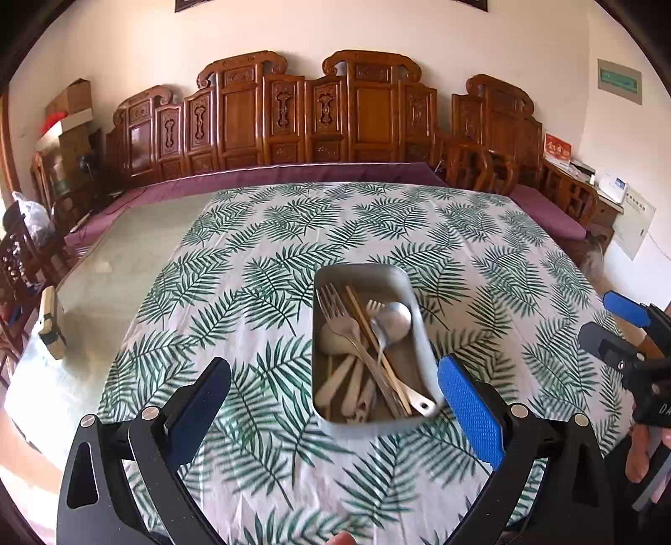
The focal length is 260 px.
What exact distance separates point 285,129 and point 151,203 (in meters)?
0.783

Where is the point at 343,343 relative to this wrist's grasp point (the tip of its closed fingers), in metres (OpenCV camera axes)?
(0.009, 0.029, 0.150)

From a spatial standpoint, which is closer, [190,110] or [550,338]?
[550,338]

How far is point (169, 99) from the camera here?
966 mm

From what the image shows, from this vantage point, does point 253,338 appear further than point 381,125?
No

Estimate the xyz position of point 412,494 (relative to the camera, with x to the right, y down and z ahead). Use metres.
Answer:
(0.073, 0.199, 0.176)

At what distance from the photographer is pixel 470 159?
84.3 cm

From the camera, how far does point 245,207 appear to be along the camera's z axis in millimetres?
589

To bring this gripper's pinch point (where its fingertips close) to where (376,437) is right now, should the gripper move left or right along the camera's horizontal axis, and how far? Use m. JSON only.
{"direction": "right", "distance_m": 0.042}

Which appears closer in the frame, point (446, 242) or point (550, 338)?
point (550, 338)

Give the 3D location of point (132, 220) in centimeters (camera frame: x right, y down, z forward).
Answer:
(-62.4, -19.9, 59.5)

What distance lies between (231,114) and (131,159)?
76.0cm

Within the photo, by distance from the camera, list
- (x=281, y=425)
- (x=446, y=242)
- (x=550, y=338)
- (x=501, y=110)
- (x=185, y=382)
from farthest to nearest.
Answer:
(x=501, y=110) → (x=446, y=242) → (x=550, y=338) → (x=185, y=382) → (x=281, y=425)

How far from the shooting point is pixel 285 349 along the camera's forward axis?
30.5 cm

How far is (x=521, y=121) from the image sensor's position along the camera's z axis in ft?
3.361

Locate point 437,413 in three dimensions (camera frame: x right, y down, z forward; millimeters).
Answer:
(111, 140, 240)

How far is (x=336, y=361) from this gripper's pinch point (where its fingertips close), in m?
0.160

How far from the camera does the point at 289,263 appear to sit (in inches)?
16.80

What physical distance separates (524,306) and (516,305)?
17 millimetres

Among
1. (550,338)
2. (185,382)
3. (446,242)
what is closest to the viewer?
(185,382)

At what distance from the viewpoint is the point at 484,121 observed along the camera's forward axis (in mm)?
1067

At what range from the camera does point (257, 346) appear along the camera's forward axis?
306mm

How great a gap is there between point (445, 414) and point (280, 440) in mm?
177

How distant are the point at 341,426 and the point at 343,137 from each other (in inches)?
51.24

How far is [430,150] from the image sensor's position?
3.857 feet

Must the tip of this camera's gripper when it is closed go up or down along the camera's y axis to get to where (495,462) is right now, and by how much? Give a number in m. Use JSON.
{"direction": "down", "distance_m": 0.021}

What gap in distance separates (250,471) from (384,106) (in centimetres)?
144.7
